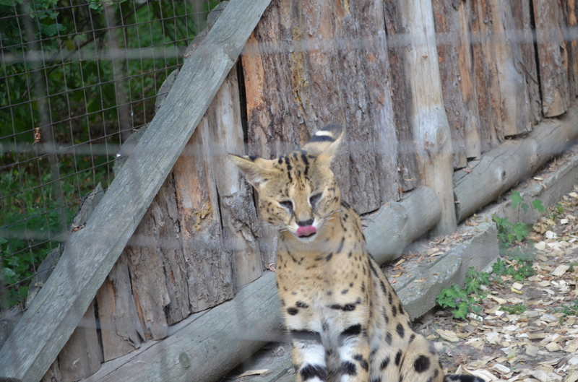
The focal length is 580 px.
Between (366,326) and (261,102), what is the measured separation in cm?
117

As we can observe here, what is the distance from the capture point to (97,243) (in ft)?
7.59

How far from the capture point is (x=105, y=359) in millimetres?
2463

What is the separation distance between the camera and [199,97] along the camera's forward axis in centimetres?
253

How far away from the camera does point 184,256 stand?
2.67 meters

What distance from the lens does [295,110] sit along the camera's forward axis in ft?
9.71

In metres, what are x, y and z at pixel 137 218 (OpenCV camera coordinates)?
(-0.62, 0.11, 2.39)

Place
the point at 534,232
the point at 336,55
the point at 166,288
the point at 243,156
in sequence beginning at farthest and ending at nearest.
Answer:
the point at 534,232
the point at 336,55
the point at 166,288
the point at 243,156

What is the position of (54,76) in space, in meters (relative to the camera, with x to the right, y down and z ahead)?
(-1.99, -0.97, 4.95)

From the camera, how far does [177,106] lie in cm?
250

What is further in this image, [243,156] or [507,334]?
[507,334]

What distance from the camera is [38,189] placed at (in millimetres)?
4672

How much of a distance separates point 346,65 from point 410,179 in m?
0.93

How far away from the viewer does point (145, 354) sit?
2.51 meters

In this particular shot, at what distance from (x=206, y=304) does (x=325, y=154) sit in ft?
3.29

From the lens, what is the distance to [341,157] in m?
3.22

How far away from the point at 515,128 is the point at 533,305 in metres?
1.59

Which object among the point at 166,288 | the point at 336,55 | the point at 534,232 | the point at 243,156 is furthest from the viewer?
the point at 534,232

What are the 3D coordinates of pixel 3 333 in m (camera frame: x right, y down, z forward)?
(-1.08, 0.54, 2.20)

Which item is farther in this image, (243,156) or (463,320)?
(463,320)

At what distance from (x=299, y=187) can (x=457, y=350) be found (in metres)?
1.49

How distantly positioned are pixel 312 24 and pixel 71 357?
1.93 meters
